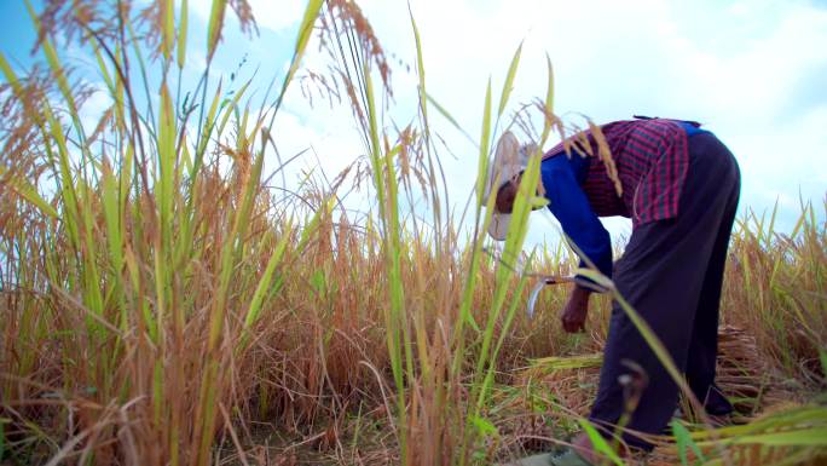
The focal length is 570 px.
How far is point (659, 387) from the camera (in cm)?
169.0
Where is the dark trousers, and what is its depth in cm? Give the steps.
Location: (672, 300)
Edge pixels: (631, 443), (716, 138)
Span in the image = √((716 − 631)² + (443 − 138)²) = 317 px
Actual span ≈ 96.8 cm
Distance from the camera = focal length × actual span / span in the image = 570 × 96.8 / 317 = 174.1 cm
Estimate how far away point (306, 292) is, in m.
2.217
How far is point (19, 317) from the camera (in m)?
1.642
